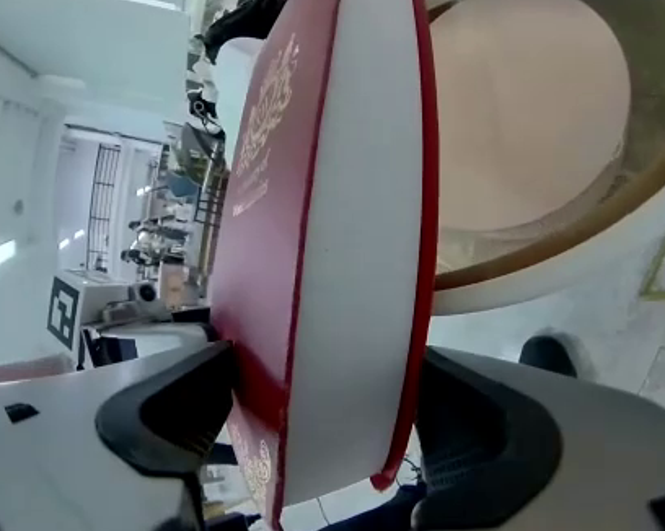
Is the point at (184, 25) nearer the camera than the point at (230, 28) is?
no

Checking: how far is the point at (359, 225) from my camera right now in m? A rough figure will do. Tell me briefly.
The point at (359, 225) is at a depth of 0.07 m.

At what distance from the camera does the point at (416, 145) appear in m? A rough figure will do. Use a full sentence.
By my estimate, the point at (416, 145) is 0.07 m from the camera.

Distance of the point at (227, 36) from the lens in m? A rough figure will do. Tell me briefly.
The depth at the point at (227, 36) is 0.53 m.

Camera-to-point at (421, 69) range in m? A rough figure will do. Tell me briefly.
The point at (421, 69) is at a depth of 0.07 m.

